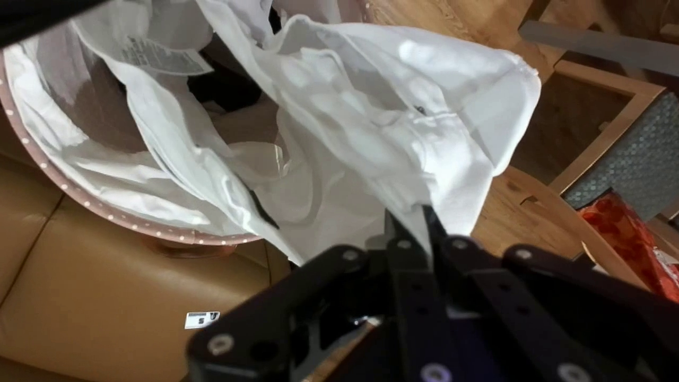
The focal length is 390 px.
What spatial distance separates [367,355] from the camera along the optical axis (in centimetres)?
8.5

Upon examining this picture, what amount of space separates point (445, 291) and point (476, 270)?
0.065 feet

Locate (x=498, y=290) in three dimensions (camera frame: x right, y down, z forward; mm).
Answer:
(39, 25, 97)

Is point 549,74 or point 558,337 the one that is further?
point 549,74

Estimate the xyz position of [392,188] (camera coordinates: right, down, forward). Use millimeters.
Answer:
(22, -1, 162)

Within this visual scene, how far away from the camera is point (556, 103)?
1.70 meters

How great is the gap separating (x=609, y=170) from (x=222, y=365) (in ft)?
4.82

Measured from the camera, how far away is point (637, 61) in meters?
1.03

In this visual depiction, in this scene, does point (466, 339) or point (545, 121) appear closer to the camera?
point (466, 339)

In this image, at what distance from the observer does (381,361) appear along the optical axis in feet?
0.27

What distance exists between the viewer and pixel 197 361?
0.08 metres

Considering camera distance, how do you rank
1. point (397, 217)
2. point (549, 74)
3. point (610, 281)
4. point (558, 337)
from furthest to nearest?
point (549, 74) → point (397, 217) → point (610, 281) → point (558, 337)

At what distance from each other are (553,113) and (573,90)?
0.381 feet

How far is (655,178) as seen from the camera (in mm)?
1310

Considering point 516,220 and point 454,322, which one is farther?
point 516,220

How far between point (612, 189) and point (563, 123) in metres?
0.56

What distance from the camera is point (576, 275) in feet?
0.36

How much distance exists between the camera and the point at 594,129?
5.911 feet

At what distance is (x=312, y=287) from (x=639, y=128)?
1445 millimetres

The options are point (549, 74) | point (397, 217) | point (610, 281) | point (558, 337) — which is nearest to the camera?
point (558, 337)

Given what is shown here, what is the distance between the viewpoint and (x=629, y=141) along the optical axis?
1.21 m

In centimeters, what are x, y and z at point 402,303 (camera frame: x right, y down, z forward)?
(1.5, 2.6, 9.2)

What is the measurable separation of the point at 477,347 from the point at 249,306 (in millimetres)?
55
